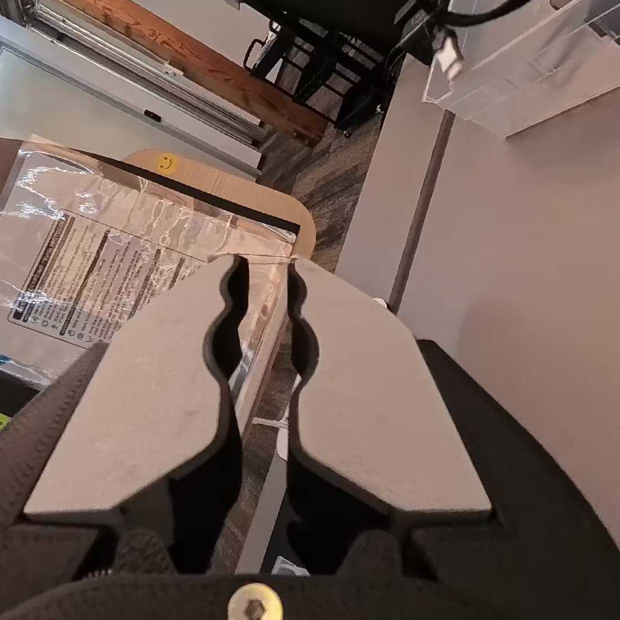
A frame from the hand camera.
The distance from the camera to the spot at pixel column 486, row 195 is 48.5cm.
In this image, the depth of the spot at pixel column 374, row 356 is roughly 9.4cm.
Straight-line distance, the spot at pixel column 81, row 346 to the spot at pixel column 450, row 58: 43.4cm.
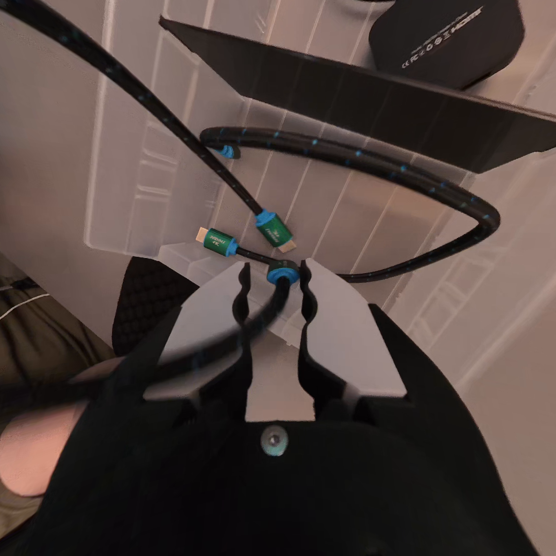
The distance from the camera to the spot at pixel column 244, row 529 is 3.9cm.
In this image, the depth of the spot at pixel column 278, row 190 is roughly 20.2cm.
Straight-line distance, the spot at pixel column 235, row 324 to the spot at pixel column 379, row 352: 4.9cm.
